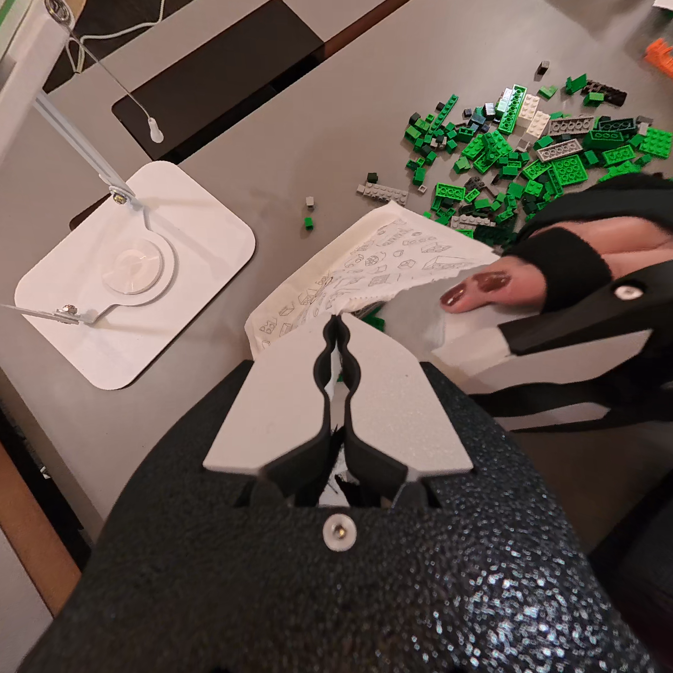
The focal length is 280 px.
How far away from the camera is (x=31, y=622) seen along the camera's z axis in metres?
0.21

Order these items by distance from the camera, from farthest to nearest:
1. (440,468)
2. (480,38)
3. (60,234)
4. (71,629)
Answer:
(480,38) → (60,234) → (440,468) → (71,629)

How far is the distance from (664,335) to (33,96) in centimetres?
30.5

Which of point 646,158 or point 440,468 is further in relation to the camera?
point 646,158

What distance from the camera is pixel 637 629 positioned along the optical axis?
21.2 cm

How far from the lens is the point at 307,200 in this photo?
1.017 ft

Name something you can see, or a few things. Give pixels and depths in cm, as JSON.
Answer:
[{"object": "grey table", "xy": [291, 120], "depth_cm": 33.4}, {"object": "paper bag", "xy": [368, 277], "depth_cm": 17.8}]

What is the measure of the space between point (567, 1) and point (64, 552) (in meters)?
0.81

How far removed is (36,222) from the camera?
1.033 ft

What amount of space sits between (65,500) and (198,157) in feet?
1.26

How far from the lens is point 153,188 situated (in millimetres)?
317

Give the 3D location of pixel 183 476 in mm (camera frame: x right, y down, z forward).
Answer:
(-33, 31, 62)

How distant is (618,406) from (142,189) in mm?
438

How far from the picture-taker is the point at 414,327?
261 millimetres

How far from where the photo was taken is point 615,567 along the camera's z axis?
24.8 centimetres

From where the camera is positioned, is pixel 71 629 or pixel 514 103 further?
pixel 514 103

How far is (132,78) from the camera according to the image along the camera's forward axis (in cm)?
34.3

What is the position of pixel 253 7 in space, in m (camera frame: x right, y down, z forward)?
(-0.105, -0.417, 0.358)
